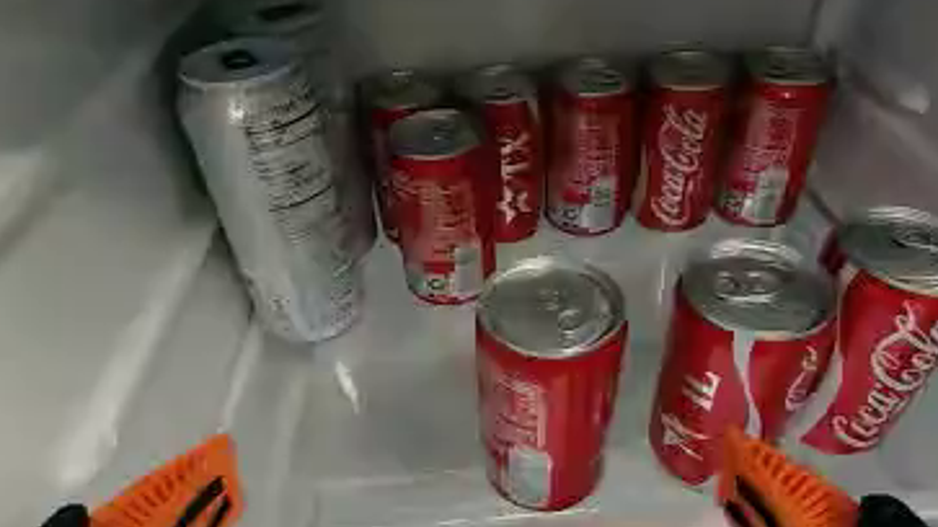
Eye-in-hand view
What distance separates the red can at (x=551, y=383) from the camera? Roughly 21.6 cm
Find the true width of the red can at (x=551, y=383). Roughly 5.2 cm
